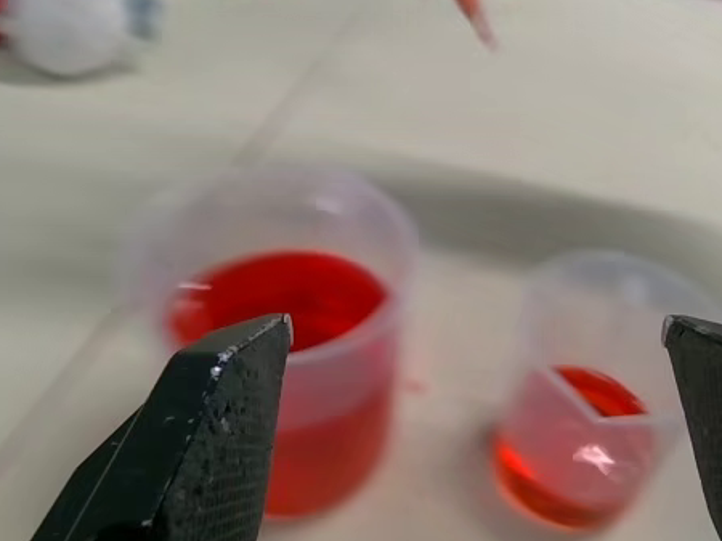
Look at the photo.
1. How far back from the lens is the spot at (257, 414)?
8.6 centimetres
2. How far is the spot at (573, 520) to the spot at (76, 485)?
21.5 centimetres
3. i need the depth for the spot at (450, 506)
24.7 centimetres
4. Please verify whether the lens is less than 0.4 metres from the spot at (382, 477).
yes
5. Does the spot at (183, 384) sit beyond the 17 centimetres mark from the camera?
no
